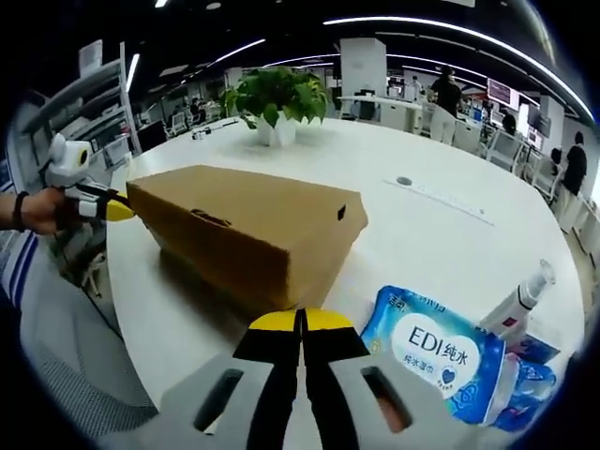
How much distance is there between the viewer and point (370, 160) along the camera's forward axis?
0.52 meters

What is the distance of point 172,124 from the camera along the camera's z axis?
4.01 metres

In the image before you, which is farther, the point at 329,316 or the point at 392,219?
the point at 392,219

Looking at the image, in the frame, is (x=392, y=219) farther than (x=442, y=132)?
No

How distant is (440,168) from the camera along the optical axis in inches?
18.96

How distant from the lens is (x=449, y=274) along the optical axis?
0.21m

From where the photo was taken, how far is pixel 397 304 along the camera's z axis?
0.546 feet

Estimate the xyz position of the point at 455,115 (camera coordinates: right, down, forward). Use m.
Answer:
(1.902, -1.307, 1.619)

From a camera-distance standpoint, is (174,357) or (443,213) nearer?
(174,357)

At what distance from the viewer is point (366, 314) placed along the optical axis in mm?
195

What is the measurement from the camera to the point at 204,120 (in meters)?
4.65

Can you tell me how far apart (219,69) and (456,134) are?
6443 millimetres

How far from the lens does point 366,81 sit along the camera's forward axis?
408.5 cm

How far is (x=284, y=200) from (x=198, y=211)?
0.07m

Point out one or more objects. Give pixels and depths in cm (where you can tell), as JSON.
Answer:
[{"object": "blue wipes pack", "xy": [441, 354], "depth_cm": 11.4}, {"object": "spray bottle", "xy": [517, 302]}, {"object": "potted plant", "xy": [276, 98], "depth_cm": 51.9}]

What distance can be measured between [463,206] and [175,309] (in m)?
0.56

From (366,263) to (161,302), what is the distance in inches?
11.51

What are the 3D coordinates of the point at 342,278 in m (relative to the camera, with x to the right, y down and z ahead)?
(0.052, 0.072, 0.236)
